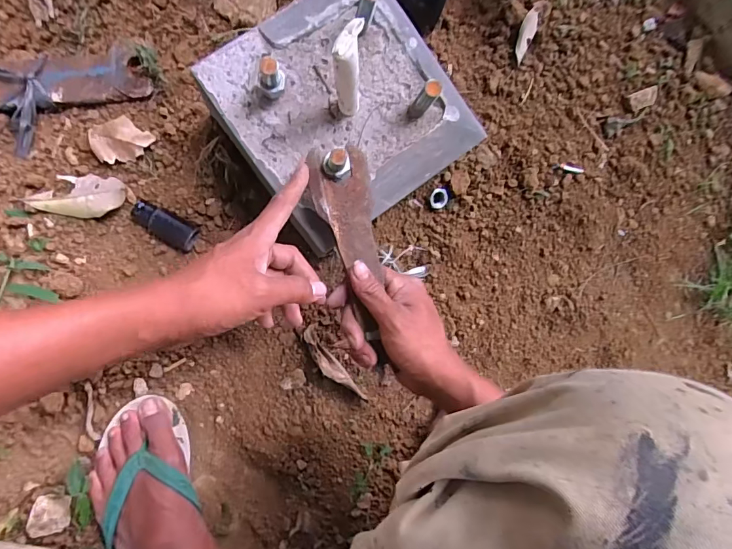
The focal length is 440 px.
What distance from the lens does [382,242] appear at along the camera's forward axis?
53.3 centimetres

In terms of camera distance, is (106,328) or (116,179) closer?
(106,328)

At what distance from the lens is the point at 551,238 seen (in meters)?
0.57

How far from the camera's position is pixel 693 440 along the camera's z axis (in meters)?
0.15

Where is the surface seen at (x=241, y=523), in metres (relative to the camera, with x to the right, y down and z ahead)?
(-0.145, 0.290, 0.517)

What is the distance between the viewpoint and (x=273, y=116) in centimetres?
41.6

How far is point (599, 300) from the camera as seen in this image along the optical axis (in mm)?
590

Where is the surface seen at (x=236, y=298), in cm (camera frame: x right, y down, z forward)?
(-8.8, 1.6, 30.1)

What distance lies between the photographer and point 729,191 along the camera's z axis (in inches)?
23.91

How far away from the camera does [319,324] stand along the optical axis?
546 mm

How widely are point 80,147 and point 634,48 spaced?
0.71 m

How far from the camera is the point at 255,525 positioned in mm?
517

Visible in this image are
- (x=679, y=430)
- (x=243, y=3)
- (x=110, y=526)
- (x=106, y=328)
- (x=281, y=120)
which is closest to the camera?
(x=679, y=430)

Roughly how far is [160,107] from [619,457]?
56.2 cm

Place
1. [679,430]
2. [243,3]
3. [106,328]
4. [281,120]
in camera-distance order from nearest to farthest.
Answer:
[679,430]
[106,328]
[281,120]
[243,3]

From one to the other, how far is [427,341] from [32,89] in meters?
0.53

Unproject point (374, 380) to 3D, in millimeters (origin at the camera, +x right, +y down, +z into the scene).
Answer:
(10, 133, 555)

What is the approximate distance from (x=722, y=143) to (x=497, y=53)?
340mm

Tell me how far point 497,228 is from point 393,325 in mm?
260

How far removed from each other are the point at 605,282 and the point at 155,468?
0.59m

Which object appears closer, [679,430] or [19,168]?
[679,430]

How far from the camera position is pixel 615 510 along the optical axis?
0.14 meters

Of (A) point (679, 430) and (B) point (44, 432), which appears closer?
(A) point (679, 430)
